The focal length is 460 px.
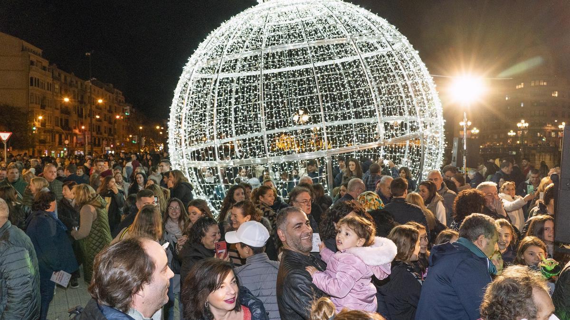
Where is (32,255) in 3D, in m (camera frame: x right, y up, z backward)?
(-2.40, -0.91, -4.36)

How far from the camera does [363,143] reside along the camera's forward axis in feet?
28.5

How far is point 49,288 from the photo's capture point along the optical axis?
5801 millimetres

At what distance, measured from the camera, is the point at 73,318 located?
99.0 inches

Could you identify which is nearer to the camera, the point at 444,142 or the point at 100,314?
the point at 100,314

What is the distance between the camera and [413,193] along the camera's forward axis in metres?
6.25

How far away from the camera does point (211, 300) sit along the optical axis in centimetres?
273

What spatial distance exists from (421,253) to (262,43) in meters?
4.98

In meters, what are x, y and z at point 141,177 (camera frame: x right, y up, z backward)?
(-3.08, -0.37, -9.83)

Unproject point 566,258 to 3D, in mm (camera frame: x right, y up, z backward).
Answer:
(2892, -1014, -4711)

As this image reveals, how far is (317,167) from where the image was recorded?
918cm

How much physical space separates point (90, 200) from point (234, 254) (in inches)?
139

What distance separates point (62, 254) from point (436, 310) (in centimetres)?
485

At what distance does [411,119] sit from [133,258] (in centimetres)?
733

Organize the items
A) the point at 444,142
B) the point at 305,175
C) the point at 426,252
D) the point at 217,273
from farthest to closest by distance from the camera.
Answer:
the point at 444,142 > the point at 305,175 > the point at 426,252 > the point at 217,273

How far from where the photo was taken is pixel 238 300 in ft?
9.33

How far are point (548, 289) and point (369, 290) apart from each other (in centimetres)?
117

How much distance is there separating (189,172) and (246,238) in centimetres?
584

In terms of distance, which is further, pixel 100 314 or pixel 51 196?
pixel 51 196

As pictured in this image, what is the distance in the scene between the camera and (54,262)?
232 inches

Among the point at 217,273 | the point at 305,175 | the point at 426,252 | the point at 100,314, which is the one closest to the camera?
the point at 100,314

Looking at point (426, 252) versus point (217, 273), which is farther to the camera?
point (426, 252)

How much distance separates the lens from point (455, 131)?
26.7 metres
